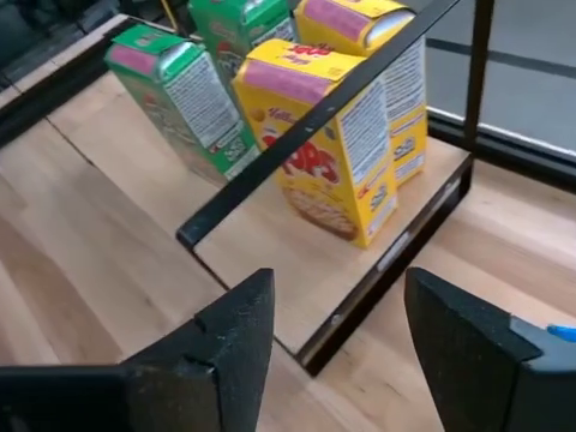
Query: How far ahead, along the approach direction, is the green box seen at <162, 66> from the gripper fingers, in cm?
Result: ~15.9 centimeters
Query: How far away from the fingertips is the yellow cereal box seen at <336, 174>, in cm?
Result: ~11.5 centimeters
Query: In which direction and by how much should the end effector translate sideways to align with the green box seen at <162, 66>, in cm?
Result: Left: 9.9 centimeters
